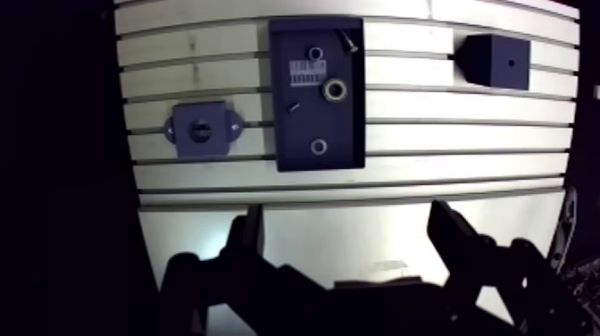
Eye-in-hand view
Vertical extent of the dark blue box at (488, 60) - 3 in
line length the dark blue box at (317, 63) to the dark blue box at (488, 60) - 10 in
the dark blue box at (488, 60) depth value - 15 in
